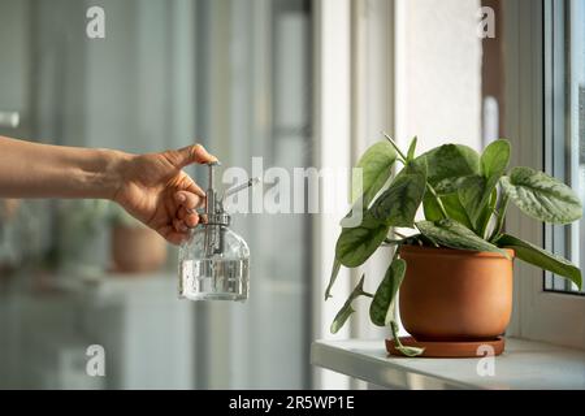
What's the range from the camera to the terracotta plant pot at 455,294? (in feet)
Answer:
4.4 feet
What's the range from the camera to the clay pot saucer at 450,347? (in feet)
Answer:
4.4 feet
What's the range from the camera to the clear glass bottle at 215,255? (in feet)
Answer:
4.6 feet
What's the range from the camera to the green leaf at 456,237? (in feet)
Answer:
4.3 feet
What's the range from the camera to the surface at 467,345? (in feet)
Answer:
4.4 feet
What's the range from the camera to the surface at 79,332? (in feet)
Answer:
6.2 feet
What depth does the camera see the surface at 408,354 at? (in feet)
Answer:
4.4 feet
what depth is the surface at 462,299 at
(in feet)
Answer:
4.4 feet
